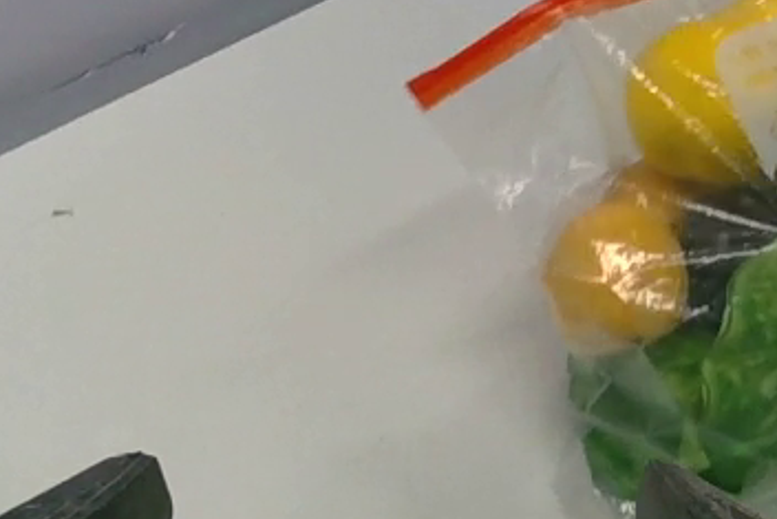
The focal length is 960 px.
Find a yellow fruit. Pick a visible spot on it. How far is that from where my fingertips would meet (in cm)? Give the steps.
Where the fingertips would meet: pixel (397, 475), depth ≈ 14.9 cm
Yellow fruit: pixel (612, 268), depth ≈ 37.6 cm
Ahead = object depth − fingertip depth = 37.6 − 14.9 = 22.7 cm
Right of the fingertips ≈ 7.7 cm
Down from the fingertips ≈ -5.6 cm
Distance = √(ahead² + right² + down²) = √(22.7² + 7.7² + (-5.6)²) = 24.6 cm
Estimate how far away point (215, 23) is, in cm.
68.1
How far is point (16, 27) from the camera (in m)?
0.589
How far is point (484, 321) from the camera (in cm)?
51.5
